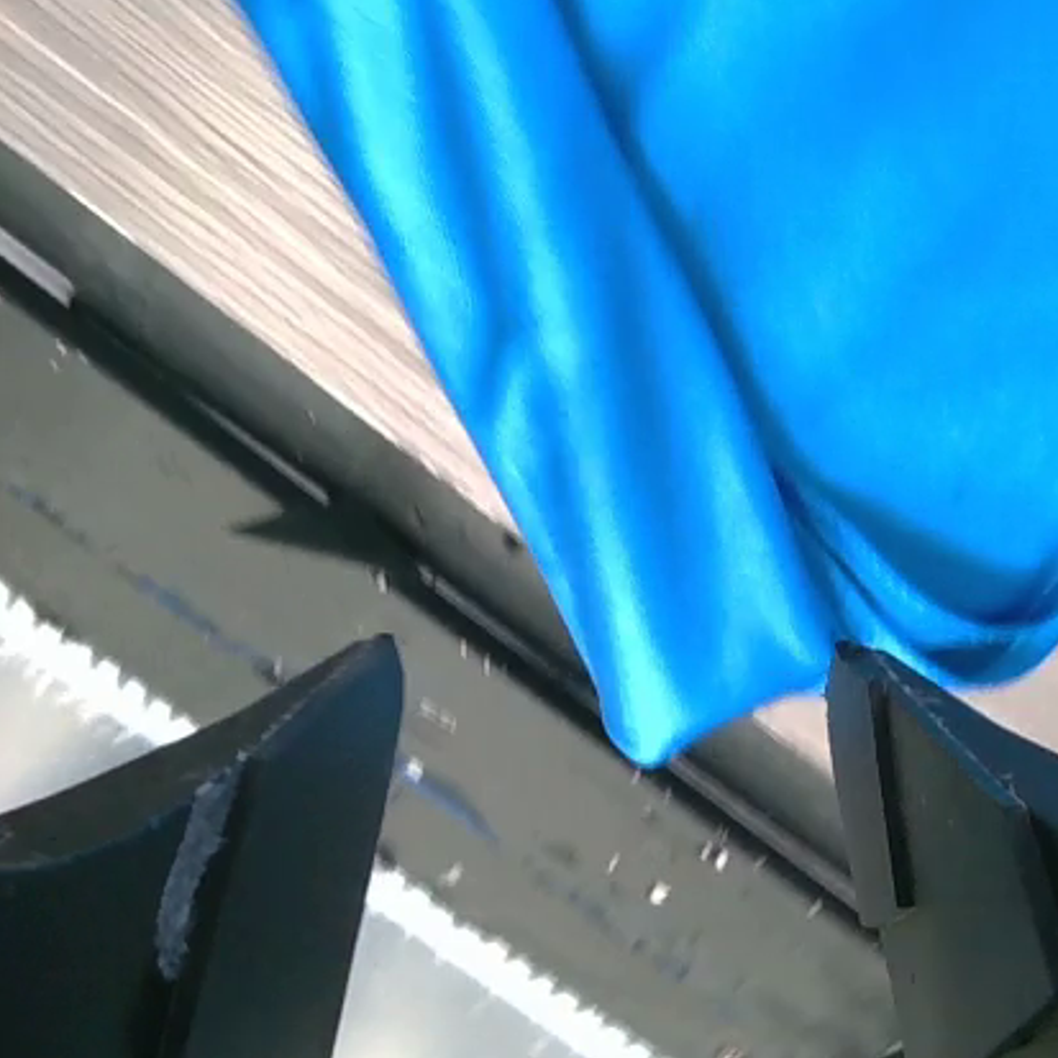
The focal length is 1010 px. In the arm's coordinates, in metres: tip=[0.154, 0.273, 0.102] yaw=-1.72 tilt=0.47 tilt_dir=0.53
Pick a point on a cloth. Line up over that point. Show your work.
Cloth: at (849, 283)
Spot straight below the gripper: (730, 468)
Error right in the image ≈ 0.019 m
Error up in the image ≈ 0.038 m
Image right, in the arm's axes = (cos(yaw), sin(yaw)) = (cos(-1.72), sin(-1.72)) = (-0.149, -0.989)
Image up, in the arm's axes = (-sin(yaw), cos(yaw)) = (0.989, -0.149)
Move = error right × image right + error up × image up = 0.019 × (-0.149, -0.989) + 0.038 × (0.989, -0.149) = (0.035, -0.024) m
Target = tip + move = (0.154, 0.273) + (0.035, -0.024) = (0.189, 0.249) m
Length of the move = √(0.035² + (-0.024)²) = 0.042 m
Lined up to begin with (within 0.02 m)? 0.042 ≥ 0.02, so no
